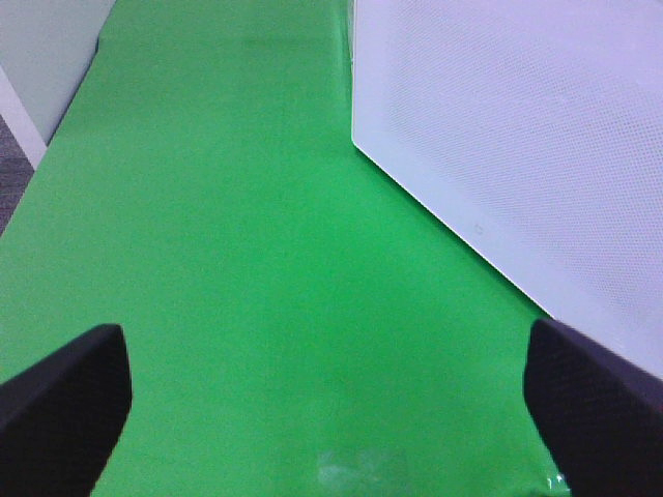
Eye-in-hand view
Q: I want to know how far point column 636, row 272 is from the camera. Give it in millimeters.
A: Roughly 325 millimeters
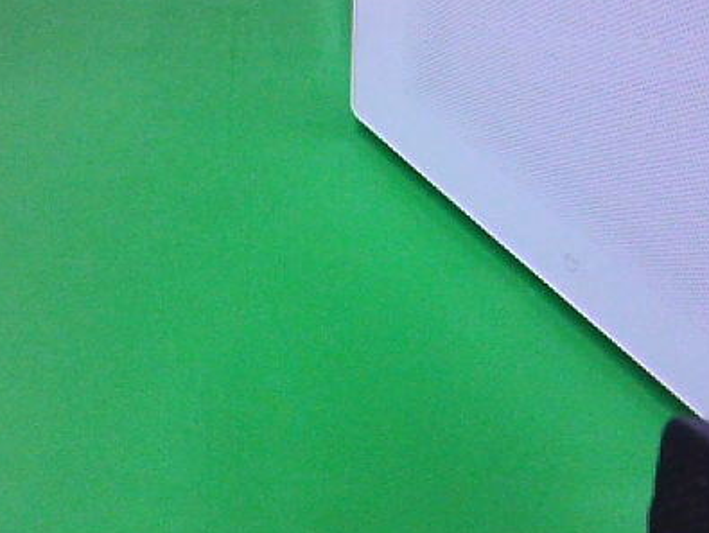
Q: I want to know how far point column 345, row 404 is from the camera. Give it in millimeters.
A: Roughly 429 millimeters
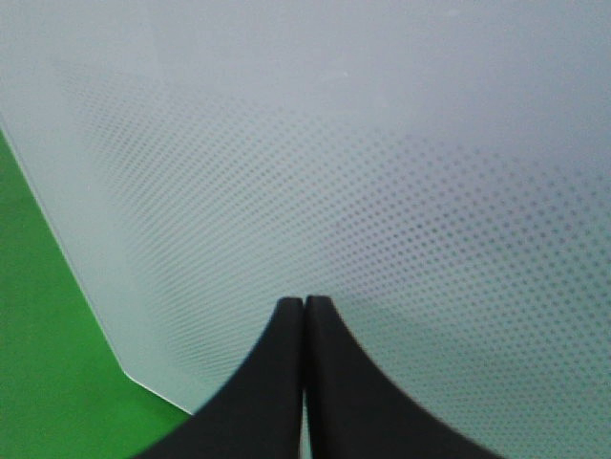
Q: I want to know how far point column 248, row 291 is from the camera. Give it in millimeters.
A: Roughly 162 millimeters
